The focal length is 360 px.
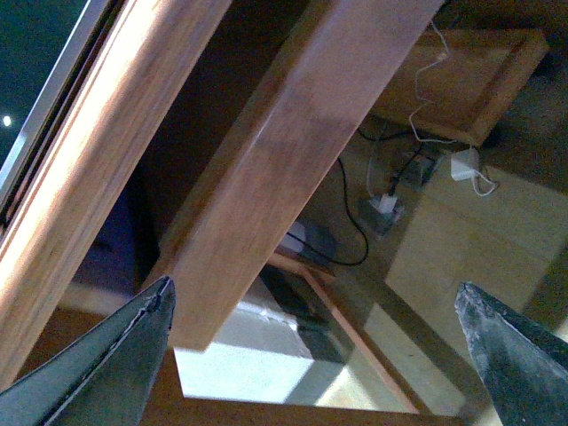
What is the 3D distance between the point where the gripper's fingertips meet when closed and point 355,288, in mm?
865

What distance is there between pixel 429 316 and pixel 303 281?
387 millimetres

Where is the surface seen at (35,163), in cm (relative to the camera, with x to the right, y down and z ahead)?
(-11.6, -2.5, 16.4)

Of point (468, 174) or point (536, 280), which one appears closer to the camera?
point (536, 280)

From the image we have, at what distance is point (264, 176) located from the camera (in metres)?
0.17

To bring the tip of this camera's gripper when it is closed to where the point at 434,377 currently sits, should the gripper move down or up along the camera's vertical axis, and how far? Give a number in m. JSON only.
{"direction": "down", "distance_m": 0.304}

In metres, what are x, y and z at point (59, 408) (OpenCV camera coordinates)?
(-0.036, 0.031, 0.056)

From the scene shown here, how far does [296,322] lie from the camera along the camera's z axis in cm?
88.9

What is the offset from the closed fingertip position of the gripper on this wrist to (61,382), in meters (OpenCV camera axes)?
(-0.048, 0.007, -0.041)

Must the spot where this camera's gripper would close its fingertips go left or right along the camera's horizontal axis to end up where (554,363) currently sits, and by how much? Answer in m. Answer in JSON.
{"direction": "right", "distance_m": 0.044}

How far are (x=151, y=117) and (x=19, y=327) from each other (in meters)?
0.10

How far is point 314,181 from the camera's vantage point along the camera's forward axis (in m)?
0.18

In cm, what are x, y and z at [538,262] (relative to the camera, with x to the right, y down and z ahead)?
(47.6, 8.3, 65.6)

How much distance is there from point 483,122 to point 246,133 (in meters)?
0.73

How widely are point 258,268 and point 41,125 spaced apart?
0.12 metres

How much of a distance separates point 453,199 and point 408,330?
0.32 meters

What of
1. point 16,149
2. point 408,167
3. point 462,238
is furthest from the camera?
point 408,167

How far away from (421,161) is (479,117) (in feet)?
0.69

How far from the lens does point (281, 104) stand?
0.15m

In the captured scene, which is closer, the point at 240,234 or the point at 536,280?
the point at 240,234

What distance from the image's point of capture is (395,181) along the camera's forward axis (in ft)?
3.14

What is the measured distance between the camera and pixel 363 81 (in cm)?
16.3

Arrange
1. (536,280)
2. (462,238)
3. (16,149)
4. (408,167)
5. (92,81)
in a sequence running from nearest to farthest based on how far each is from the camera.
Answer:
(92,81) → (16,149) → (536,280) → (462,238) → (408,167)

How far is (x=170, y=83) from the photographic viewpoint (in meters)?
0.13

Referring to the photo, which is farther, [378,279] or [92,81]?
[378,279]

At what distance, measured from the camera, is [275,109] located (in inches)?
6.07

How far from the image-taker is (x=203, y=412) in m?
0.29
